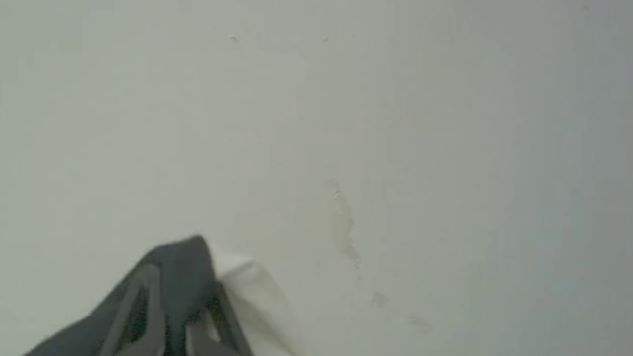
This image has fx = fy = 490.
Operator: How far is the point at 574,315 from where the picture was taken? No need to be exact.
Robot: 22 inches
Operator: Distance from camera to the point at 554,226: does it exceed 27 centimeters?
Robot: yep
